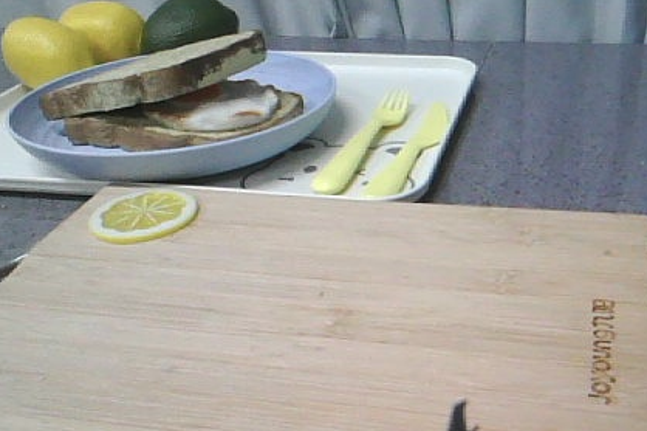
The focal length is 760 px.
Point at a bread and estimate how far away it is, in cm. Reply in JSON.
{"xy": [160, 75], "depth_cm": 48.0}
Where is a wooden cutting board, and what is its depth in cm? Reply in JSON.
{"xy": [194, 396], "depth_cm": 31.4}
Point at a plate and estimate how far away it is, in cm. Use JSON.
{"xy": [301, 75], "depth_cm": 60.8}
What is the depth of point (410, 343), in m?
0.336
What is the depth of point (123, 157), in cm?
46.3
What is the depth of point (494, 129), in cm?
56.9
